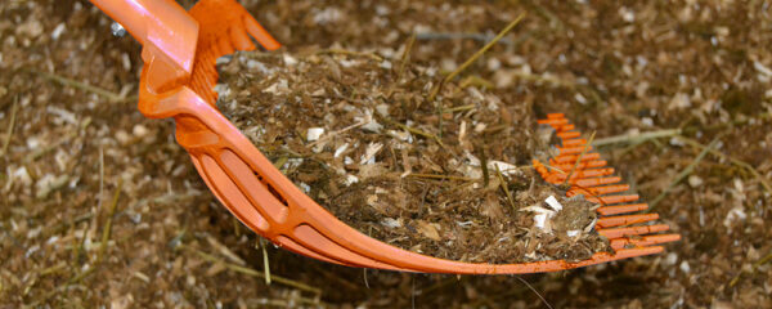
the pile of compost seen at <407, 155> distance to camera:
28.2 in
